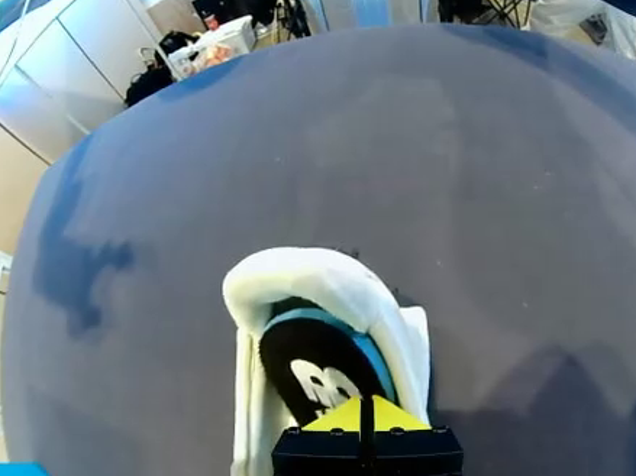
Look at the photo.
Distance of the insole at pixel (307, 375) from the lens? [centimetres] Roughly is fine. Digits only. 10
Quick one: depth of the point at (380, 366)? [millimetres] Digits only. 93
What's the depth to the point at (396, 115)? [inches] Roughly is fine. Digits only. 10
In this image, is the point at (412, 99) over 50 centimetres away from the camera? No.
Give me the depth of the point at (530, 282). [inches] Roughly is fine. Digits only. 7
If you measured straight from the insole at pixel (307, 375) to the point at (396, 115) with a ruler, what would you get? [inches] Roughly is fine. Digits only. 9
